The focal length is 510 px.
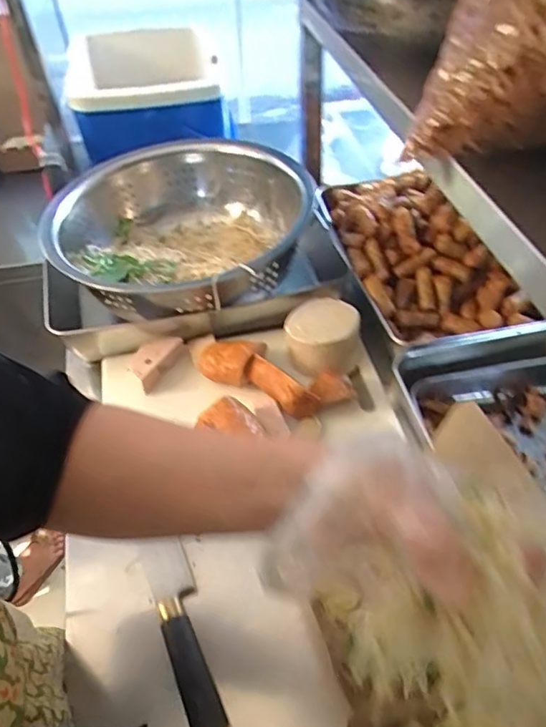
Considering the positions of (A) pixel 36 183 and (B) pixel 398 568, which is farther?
(A) pixel 36 183

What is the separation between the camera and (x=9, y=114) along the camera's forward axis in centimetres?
122.7

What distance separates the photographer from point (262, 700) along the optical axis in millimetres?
537

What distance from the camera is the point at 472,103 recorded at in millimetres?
415

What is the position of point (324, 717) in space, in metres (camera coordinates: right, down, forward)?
(0.062, 0.422, 0.516)

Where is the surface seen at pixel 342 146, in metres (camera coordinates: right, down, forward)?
(0.130, -0.348, 1.015)

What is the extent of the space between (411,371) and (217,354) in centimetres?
24.0

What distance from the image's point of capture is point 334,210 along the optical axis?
854 mm

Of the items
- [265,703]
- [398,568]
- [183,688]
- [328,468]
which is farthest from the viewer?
[265,703]

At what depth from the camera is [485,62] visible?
401 mm

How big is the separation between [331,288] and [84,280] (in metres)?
0.31

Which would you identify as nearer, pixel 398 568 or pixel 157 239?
pixel 398 568

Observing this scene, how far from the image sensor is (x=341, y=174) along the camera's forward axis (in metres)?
1.03

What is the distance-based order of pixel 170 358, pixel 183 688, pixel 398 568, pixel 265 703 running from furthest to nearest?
pixel 170 358 > pixel 265 703 > pixel 183 688 > pixel 398 568

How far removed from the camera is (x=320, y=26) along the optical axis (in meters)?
0.70

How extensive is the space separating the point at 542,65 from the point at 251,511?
344 millimetres

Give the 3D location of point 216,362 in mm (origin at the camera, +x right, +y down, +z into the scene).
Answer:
(-67, 13, 660)

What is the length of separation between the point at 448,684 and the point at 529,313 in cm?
57.3

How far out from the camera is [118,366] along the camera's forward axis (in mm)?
727

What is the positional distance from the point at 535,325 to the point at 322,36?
41.5 cm

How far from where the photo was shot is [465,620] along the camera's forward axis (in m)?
0.18

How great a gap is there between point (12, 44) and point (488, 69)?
2.545ft
